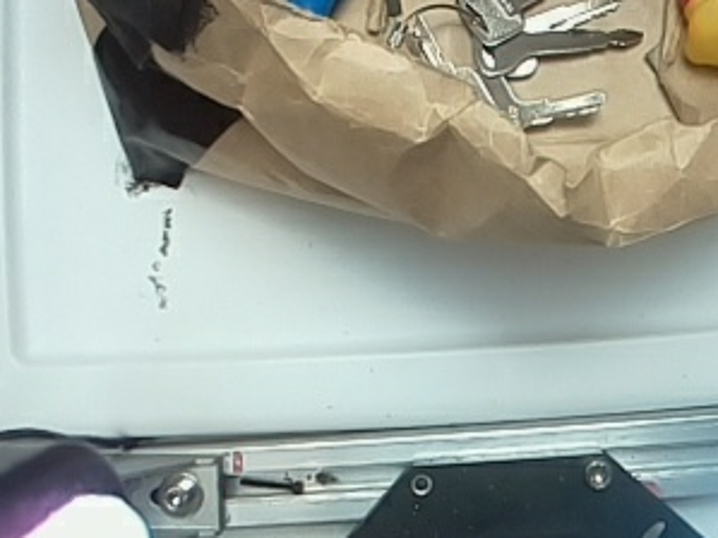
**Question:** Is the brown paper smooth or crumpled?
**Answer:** The brown paper is crumpled.

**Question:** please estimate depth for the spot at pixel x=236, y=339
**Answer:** 12 inches.

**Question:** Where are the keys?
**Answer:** In the brown paper container

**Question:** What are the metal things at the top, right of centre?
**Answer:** A bunch of keys

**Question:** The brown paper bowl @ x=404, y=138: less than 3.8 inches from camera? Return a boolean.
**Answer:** False

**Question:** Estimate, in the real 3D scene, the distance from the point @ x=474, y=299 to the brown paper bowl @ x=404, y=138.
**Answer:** 5 inches.

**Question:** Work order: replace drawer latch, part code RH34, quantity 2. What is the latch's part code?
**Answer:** The part code for the drawer latch is RH34.

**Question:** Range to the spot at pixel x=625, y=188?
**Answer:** 7 inches.

